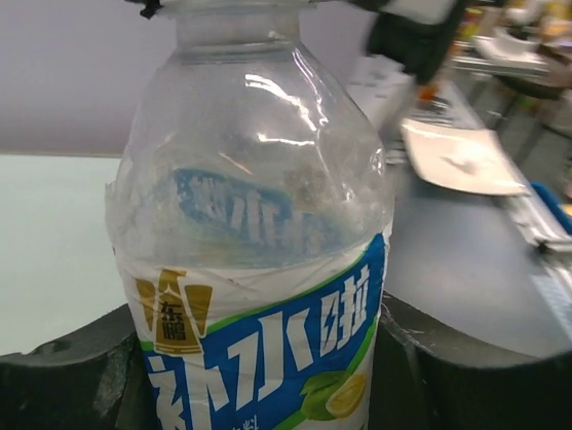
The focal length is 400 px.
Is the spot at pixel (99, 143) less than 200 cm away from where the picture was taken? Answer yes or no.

yes

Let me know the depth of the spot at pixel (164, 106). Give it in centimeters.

9.1 cm

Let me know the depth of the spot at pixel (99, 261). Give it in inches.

21.9 in

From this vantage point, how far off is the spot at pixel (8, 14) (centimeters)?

59.3 cm

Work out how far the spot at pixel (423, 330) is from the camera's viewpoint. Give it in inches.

3.4 in

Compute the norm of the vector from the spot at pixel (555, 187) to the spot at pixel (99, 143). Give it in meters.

2.370 m

